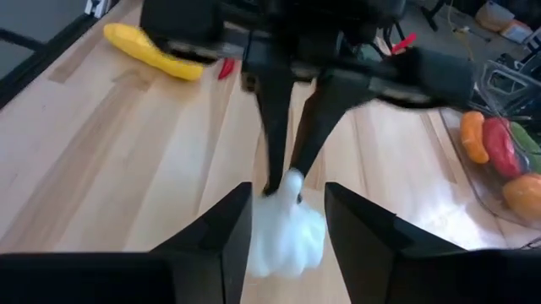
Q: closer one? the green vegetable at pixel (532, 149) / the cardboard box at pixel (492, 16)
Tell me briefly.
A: The green vegetable is the nearer one.
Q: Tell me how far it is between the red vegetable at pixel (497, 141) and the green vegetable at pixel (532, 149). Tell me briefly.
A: Somewhere around 6.5 cm.
